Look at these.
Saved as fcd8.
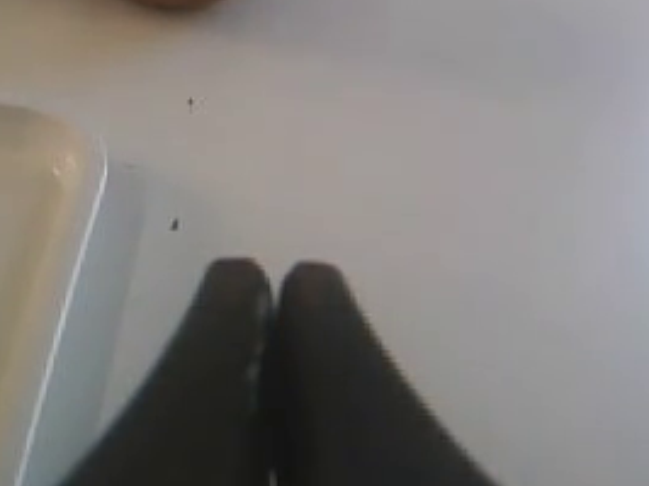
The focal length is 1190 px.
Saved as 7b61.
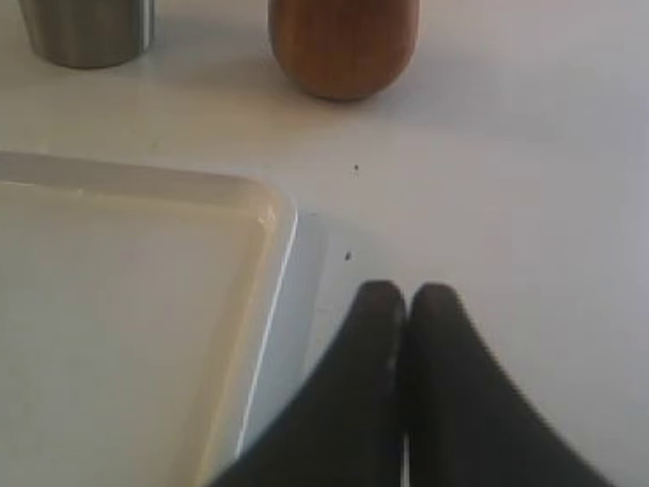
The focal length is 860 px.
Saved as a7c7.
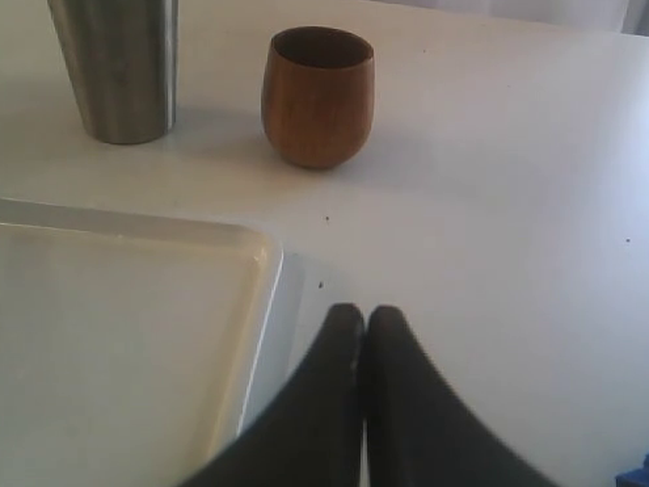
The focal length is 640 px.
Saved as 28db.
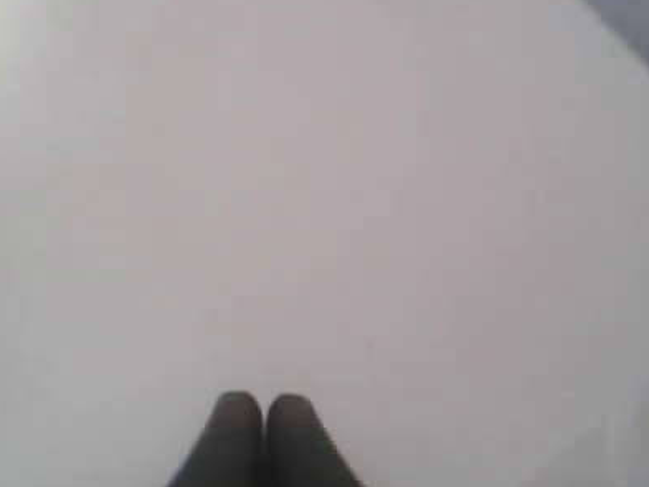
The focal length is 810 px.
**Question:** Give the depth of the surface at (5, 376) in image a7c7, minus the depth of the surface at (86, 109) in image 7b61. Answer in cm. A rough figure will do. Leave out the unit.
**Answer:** -12

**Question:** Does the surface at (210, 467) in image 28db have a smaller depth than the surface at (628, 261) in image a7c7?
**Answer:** Yep

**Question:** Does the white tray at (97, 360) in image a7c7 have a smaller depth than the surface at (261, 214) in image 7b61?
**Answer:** Yep

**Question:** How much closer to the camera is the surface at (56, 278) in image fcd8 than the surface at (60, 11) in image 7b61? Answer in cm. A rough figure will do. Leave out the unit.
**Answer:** 10

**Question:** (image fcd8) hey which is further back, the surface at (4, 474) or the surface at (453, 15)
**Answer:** surface at (453, 15)

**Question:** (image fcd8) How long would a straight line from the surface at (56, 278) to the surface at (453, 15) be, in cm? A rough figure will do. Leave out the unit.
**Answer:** 21

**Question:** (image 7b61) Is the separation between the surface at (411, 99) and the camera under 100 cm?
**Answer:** Yep

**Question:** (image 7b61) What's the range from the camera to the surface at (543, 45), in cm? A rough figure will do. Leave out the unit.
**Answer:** 49

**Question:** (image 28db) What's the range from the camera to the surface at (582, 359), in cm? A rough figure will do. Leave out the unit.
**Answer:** 51

